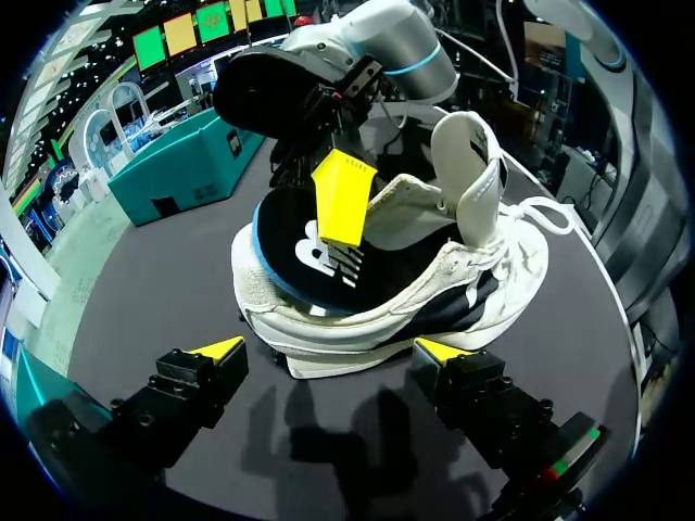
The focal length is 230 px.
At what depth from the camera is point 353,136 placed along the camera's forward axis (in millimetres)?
113

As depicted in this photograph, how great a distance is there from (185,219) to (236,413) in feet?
1.163

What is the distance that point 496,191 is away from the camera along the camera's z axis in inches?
3.24

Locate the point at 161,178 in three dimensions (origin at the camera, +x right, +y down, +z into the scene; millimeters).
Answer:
(-334, -152, 313)

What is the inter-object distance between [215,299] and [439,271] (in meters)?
0.237

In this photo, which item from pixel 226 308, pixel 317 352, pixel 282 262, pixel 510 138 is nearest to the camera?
pixel 282 262

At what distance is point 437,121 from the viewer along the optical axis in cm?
57.0

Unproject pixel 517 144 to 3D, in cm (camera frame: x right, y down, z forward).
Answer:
(232.0, -150.7, 205.0)

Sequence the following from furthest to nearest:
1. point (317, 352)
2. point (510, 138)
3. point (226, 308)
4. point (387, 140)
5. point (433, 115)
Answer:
point (510, 138) > point (433, 115) > point (387, 140) > point (226, 308) > point (317, 352)

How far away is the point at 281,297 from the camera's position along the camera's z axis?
115 millimetres

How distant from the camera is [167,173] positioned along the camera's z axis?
0.308m

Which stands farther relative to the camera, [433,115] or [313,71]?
[433,115]

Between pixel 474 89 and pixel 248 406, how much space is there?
3.187m

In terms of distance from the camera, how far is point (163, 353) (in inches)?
7.58

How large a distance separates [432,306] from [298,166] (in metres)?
0.132

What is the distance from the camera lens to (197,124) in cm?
53.0

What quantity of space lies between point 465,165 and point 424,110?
30.85 inches

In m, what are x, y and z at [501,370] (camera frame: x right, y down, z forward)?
(0.059, 0.040, 0.061)

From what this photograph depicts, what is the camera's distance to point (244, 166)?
0.439 m

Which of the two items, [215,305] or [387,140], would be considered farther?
[387,140]

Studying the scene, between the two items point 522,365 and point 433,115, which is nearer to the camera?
point 522,365

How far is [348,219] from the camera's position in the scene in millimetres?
100

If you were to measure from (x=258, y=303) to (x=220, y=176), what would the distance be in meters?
0.331
